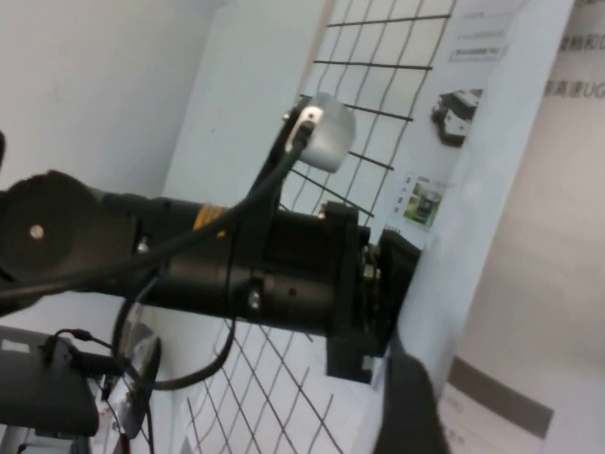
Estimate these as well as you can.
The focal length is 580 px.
### In three-dimensional space, how far apart are the spot at pixel (82, 400) and the spot at pixel (350, 191)?
0.579 metres

### distance from the spot at pixel (73, 418) to the spot at pixel (257, 375)?
0.360 metres

### quick check: the spot at pixel (350, 191) or the spot at pixel (125, 93) closer to cam?
the spot at pixel (350, 191)

